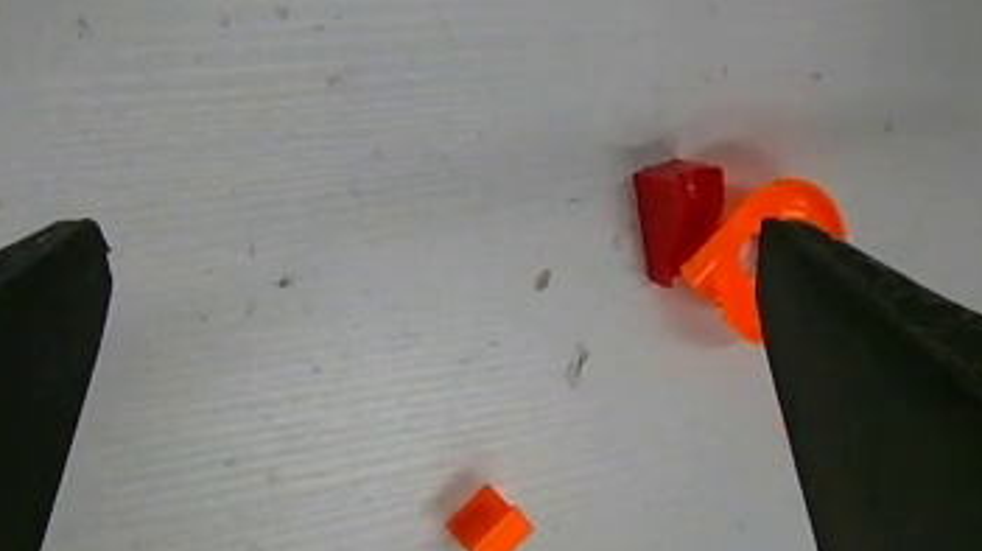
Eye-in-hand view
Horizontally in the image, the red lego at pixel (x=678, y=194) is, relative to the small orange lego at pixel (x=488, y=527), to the right.
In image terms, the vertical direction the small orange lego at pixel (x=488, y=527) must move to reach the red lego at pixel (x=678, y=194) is up.
